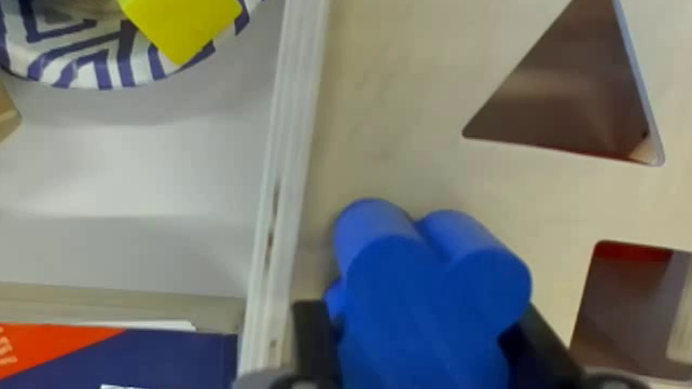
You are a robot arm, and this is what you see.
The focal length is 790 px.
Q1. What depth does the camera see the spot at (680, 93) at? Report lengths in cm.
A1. 19.7 cm

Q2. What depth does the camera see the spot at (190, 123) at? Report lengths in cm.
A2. 31.8 cm

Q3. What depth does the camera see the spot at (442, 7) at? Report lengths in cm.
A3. 18.8 cm

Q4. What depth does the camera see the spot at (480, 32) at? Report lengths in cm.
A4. 19.0 cm

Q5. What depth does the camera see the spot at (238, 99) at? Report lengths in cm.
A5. 31.8 cm

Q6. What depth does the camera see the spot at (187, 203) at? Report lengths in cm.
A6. 32.3 cm

